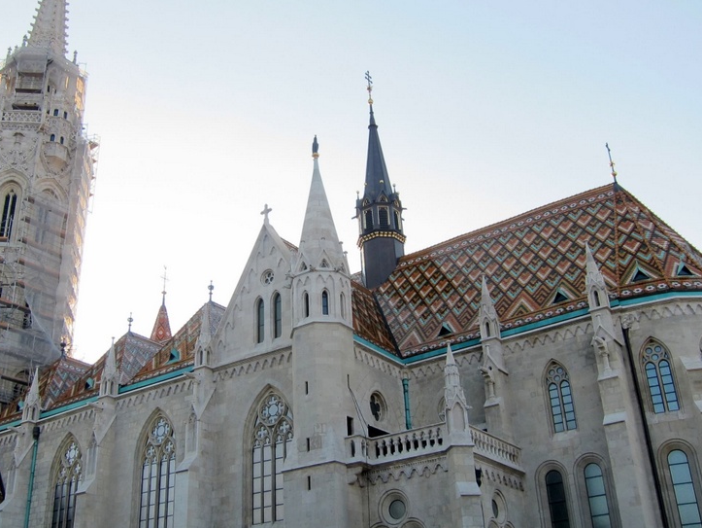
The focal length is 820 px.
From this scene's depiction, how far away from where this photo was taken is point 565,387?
26856mm

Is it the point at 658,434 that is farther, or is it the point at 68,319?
the point at 68,319

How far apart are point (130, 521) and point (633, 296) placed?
783 inches

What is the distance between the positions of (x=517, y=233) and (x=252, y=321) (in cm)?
1185

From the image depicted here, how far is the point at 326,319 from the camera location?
26911mm

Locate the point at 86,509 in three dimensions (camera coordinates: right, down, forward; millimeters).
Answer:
(-9991, 9263, 30504)

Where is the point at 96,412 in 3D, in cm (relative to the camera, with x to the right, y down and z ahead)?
(-1026, 600, 3254)

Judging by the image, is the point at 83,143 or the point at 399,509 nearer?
the point at 399,509

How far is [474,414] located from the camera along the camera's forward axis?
28.0m

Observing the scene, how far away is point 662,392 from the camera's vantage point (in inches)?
1006

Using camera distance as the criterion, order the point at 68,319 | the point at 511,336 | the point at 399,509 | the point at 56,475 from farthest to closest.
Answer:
the point at 68,319 → the point at 56,475 → the point at 511,336 → the point at 399,509

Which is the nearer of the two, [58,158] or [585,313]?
[585,313]

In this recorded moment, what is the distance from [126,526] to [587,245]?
19663 millimetres

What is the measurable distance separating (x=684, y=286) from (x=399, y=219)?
618 inches

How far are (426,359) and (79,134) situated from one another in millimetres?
33397

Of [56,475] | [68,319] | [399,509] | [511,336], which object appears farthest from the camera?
[68,319]

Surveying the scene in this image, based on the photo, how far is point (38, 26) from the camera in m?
56.1

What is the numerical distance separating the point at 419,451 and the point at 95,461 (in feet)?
47.6

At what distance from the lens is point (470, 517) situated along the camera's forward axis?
71.4ft

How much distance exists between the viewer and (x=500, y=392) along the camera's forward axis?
27116 millimetres

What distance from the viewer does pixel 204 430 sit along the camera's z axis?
28.7 meters

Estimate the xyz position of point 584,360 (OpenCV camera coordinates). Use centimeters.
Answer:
(750, 310, 2664)

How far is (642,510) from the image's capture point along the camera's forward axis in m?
22.9
